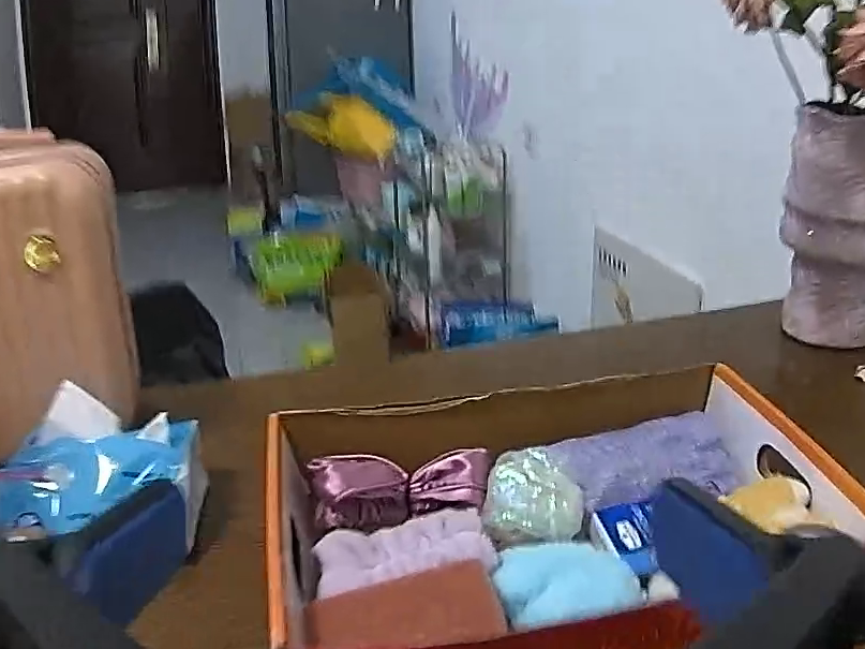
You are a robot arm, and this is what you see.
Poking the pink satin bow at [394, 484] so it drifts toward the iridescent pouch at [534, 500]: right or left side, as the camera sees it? left
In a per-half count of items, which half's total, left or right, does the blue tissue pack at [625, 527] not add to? left
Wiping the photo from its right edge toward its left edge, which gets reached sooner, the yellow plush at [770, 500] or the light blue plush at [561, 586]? the yellow plush
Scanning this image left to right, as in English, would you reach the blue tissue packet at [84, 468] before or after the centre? before
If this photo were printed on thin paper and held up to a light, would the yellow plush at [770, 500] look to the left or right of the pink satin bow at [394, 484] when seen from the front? right
